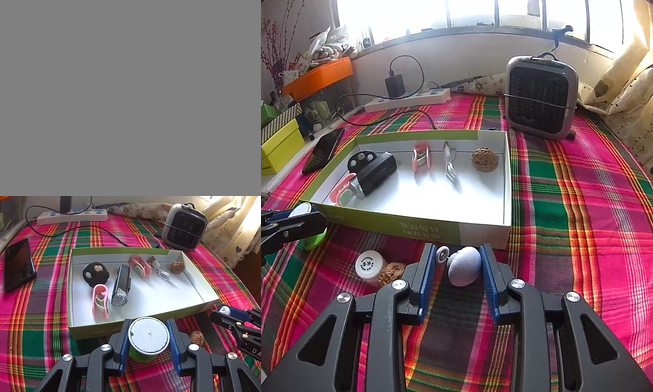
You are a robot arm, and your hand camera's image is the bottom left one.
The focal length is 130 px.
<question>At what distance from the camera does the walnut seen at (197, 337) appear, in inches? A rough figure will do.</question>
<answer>Close to 6 in.</answer>
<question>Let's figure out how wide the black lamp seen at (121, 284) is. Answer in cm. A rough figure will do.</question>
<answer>About 2 cm across.</answer>
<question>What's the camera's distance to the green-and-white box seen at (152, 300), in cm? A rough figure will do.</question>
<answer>Approximately 21 cm.</answer>
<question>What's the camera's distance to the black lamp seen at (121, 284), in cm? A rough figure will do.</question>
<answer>Estimated at 18 cm.</answer>
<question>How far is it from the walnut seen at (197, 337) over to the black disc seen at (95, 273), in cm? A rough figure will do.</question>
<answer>About 17 cm.</answer>
